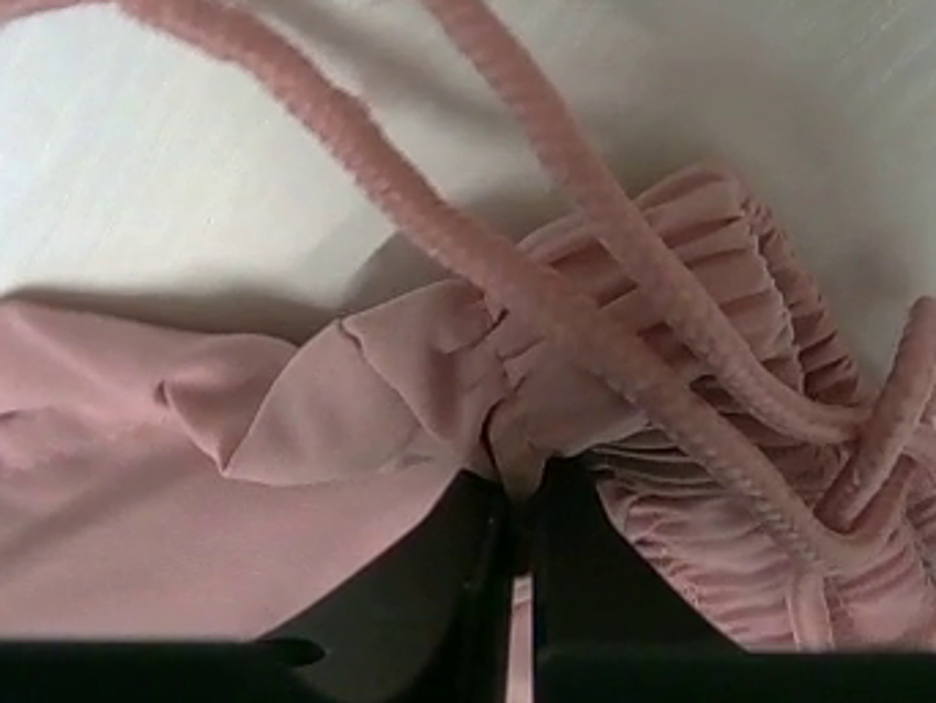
Operator: Across the image, toward the drawstring seen at 266,58, which way does the gathered waistband seen at 756,285 need to go? Left or right?
Robot: Left.
Operator: Vertically in the image, from the drawstring seen at 266,58 to the gathered waistband seen at 756,285: up or down?
Robot: Down.
